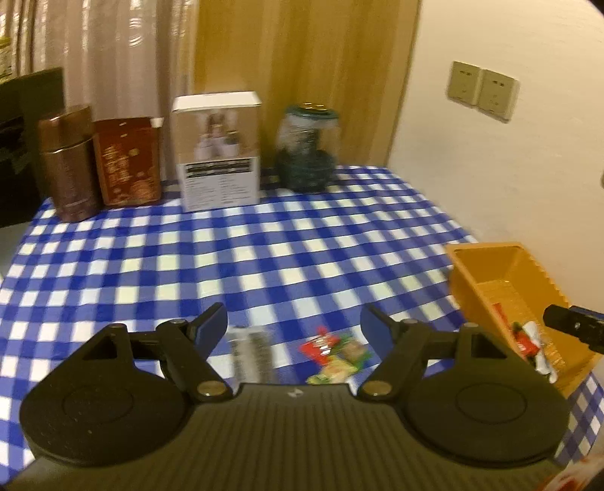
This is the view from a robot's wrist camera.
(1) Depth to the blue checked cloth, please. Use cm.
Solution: 39.2 centimetres
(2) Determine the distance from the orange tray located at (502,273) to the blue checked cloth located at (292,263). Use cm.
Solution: 37.0 centimetres
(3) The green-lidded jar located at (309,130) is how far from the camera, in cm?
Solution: 47.7 centimetres
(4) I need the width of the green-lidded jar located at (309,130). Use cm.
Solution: 12.1 centimetres
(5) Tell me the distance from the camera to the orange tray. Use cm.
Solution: 39.6 centimetres
